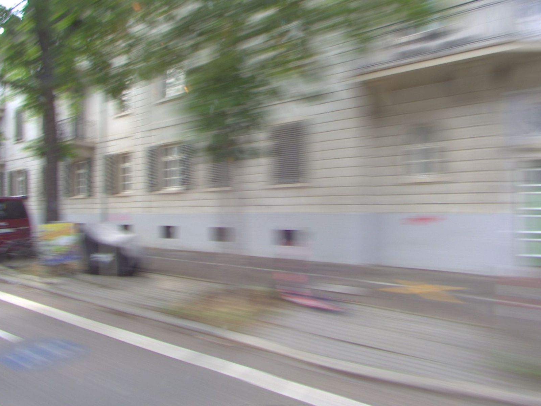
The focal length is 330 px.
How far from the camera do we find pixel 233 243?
5.48 metres

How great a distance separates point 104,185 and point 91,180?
915 millimetres

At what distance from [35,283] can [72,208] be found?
10525mm

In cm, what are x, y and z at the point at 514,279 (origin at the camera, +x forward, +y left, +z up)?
(683, -508, -153)

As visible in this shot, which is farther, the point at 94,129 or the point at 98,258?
the point at 94,129

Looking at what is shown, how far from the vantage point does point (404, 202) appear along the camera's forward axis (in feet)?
26.7

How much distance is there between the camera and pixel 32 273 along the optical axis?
8079mm

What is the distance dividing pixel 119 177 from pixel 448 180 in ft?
41.9

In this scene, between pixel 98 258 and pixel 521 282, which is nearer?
pixel 521 282

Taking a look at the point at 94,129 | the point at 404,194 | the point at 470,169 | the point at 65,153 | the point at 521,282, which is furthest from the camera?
the point at 94,129

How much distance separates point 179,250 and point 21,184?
48.9ft

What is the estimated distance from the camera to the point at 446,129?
7.66 m

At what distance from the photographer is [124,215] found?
14.2m

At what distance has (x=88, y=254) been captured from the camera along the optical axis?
309 inches

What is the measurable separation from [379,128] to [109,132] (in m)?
11.9

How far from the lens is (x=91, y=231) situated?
782 centimetres

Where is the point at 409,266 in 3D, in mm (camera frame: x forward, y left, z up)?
(8019, -3389, -1482)

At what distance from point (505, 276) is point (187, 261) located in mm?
7780

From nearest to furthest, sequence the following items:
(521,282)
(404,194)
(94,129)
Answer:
(521,282)
(404,194)
(94,129)

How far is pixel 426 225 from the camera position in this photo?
308 inches

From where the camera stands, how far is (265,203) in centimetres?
1009

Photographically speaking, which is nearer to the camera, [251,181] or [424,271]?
[424,271]

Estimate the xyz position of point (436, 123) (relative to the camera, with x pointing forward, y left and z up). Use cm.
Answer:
(778, -389, 180)
